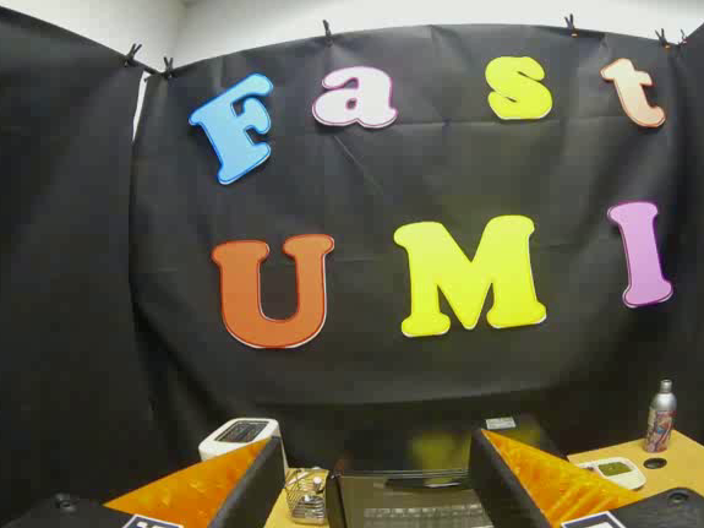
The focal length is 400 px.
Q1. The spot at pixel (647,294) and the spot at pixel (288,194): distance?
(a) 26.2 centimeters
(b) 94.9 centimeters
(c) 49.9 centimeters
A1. b

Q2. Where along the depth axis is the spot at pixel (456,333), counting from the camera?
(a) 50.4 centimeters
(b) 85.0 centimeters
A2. b

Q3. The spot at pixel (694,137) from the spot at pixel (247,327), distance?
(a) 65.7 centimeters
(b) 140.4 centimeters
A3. b

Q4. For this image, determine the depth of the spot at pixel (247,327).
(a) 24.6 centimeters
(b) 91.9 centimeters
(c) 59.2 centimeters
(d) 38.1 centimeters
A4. b

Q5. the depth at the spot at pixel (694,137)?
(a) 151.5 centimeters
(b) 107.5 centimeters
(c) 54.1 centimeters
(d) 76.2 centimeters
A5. d

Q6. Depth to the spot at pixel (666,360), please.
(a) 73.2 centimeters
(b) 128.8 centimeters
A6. a

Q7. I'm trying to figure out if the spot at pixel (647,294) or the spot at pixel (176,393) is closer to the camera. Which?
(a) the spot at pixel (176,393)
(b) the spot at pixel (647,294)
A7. b

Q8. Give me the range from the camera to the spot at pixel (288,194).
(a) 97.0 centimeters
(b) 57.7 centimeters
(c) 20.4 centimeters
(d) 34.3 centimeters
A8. a

